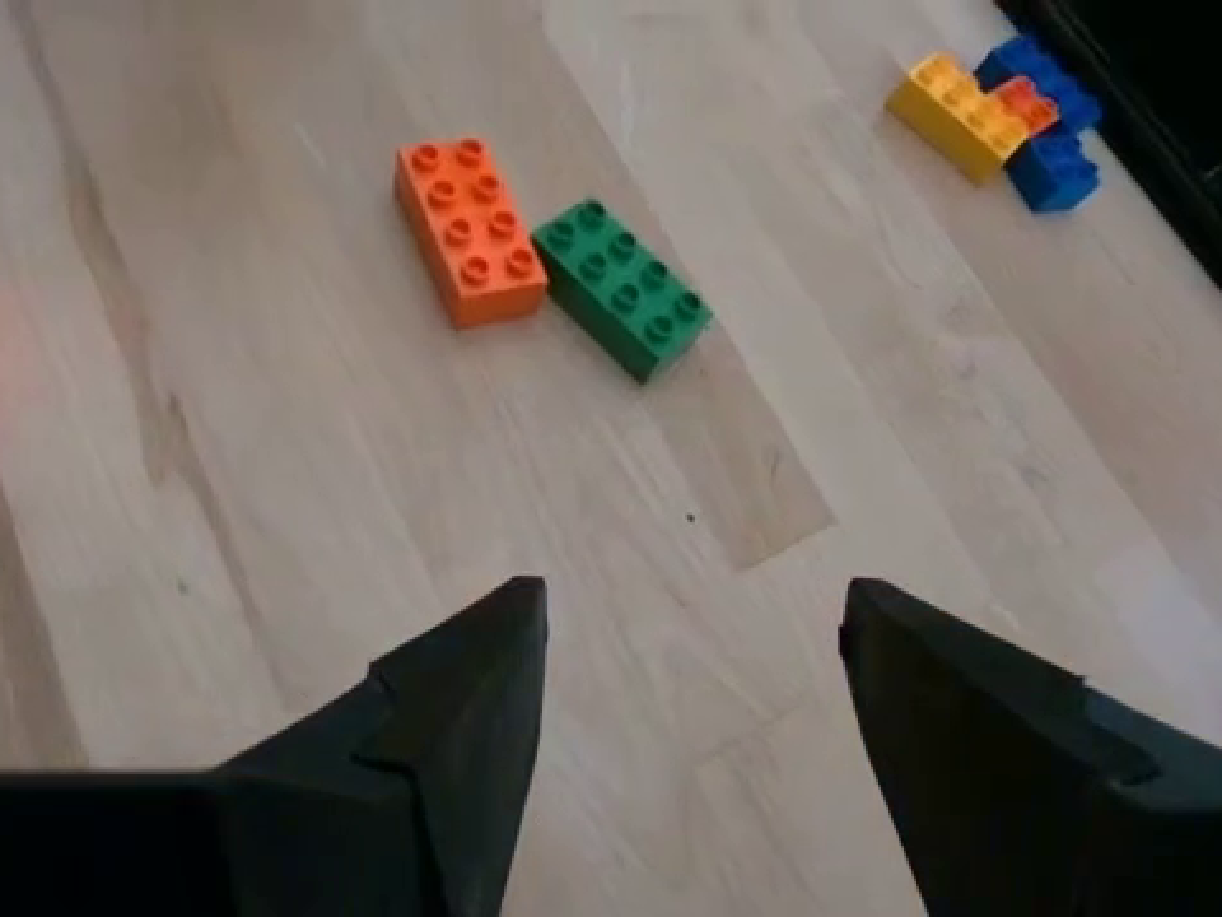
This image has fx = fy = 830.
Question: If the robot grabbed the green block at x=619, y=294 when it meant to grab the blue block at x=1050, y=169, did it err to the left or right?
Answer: left

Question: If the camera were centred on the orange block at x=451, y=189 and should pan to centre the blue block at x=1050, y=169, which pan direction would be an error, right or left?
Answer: left

